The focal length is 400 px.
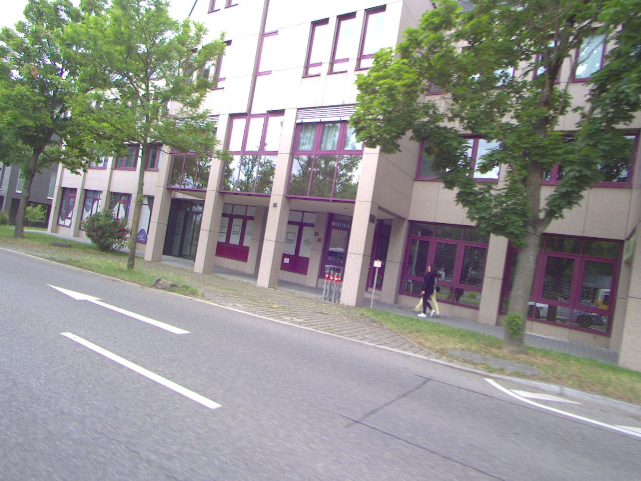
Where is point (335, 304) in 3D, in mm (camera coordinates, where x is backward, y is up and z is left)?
(-12341, -1929, -484)

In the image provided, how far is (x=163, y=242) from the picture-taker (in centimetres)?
1946

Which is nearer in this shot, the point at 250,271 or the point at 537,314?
the point at 537,314

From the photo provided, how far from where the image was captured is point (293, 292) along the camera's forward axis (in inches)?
562

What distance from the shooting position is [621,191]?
39.4 feet

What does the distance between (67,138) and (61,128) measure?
2775 mm

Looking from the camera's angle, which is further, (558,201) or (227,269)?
(227,269)

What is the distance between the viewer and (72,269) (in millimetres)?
12256

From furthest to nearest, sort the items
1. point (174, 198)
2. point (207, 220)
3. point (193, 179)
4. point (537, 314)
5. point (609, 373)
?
point (174, 198)
point (193, 179)
point (207, 220)
point (537, 314)
point (609, 373)

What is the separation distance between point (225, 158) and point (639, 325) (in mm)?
12623

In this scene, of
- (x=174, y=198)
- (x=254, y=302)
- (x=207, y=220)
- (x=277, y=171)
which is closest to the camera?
(x=254, y=302)

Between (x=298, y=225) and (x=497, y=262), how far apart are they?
909 centimetres

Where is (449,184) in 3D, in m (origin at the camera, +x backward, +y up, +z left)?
(-8.94, 1.21, -2.92)

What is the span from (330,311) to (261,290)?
3.58 meters

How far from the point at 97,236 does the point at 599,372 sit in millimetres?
20122

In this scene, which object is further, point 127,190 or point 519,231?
point 127,190

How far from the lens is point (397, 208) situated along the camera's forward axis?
14663 mm

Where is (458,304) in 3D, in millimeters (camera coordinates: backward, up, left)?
(-14452, -2262, -5082)

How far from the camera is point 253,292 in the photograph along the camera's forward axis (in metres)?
12.9

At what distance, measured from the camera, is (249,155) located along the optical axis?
16.4m

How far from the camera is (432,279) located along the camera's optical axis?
1285cm

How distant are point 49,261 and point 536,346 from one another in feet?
49.1

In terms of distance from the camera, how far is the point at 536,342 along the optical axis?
1078cm
